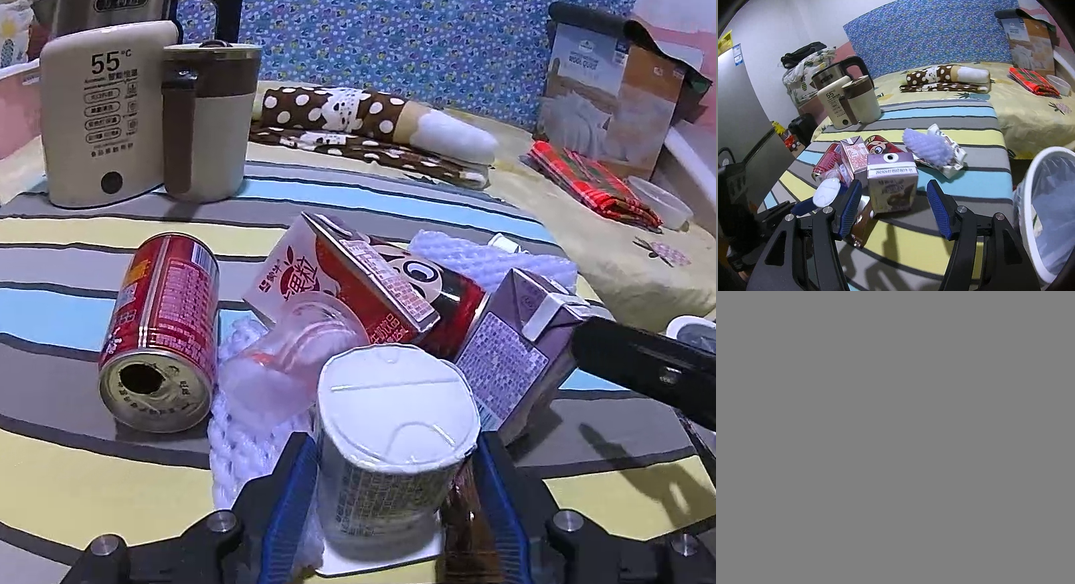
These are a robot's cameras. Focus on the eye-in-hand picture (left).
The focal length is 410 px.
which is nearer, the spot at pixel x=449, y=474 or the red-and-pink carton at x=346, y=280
spot at pixel x=449, y=474
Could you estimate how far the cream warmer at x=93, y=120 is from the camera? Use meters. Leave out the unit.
0.273
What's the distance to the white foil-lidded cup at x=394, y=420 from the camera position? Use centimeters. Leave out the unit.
10.5
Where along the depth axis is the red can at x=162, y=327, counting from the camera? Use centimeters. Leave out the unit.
14.2
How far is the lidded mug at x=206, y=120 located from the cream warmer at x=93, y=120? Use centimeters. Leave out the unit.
10.5
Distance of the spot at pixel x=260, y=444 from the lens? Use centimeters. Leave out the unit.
14.4
